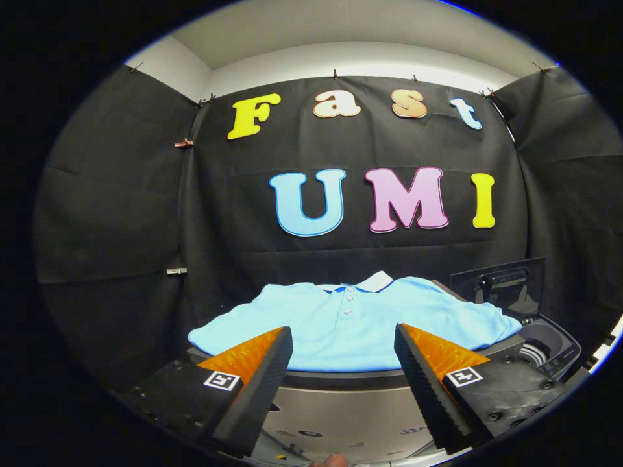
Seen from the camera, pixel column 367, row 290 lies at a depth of 36.2 centimeters.
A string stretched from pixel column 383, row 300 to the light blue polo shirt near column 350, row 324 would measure 8.3 centimeters.
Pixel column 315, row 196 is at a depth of 88.1 centimeters.
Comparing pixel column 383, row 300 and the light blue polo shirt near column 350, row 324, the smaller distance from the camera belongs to the light blue polo shirt near column 350, row 324.
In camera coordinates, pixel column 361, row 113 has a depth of 84.6 centimeters.
